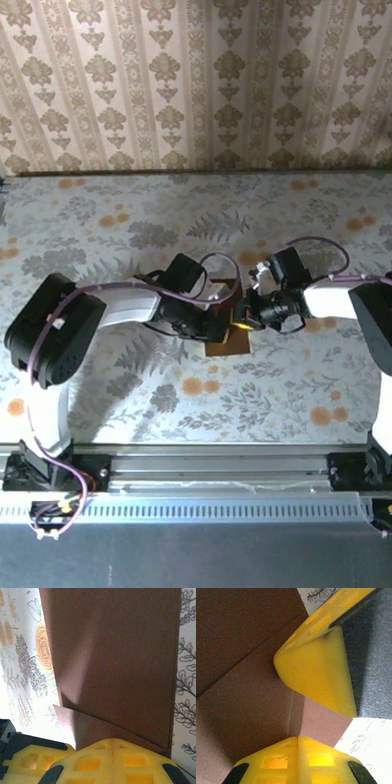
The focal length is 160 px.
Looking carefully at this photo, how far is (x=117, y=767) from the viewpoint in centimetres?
6.2

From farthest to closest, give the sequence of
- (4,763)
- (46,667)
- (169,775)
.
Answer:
(46,667) → (4,763) → (169,775)

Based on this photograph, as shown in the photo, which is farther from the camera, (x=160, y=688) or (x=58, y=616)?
(x=58, y=616)

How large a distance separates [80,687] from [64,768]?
0.05 m

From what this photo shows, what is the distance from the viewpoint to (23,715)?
26.4 centimetres

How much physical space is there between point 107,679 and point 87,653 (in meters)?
0.02

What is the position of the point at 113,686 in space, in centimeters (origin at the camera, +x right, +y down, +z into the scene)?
(0.8, 0.0, 8.0)

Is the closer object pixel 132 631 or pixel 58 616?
pixel 132 631

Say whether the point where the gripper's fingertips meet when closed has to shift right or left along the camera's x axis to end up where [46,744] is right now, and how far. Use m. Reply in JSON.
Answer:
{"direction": "left", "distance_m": 0.046}

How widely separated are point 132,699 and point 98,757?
30 millimetres

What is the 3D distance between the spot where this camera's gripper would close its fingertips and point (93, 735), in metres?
0.02

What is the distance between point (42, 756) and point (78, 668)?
0.212 ft

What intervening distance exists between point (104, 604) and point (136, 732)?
0.06m

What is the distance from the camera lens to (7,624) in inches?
7.99

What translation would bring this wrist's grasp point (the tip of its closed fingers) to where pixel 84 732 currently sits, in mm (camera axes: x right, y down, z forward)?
(-18, -2, 24)

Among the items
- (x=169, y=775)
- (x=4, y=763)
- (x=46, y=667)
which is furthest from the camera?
(x=46, y=667)

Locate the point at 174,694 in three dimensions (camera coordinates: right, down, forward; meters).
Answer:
(0.028, 0.003, 0.057)

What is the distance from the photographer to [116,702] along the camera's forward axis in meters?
0.08

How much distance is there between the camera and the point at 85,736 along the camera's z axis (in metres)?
0.12

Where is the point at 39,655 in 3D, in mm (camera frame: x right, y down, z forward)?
(-53, -28, 148)

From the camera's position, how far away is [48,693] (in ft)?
0.51

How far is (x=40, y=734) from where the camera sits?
0.22 metres

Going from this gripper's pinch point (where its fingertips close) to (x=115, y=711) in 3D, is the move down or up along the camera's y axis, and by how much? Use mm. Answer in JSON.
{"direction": "up", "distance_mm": 22}

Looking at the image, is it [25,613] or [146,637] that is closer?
[146,637]

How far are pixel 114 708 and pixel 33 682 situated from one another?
129mm

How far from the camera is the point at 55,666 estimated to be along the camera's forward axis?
5.00 inches

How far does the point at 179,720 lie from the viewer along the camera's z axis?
58 millimetres
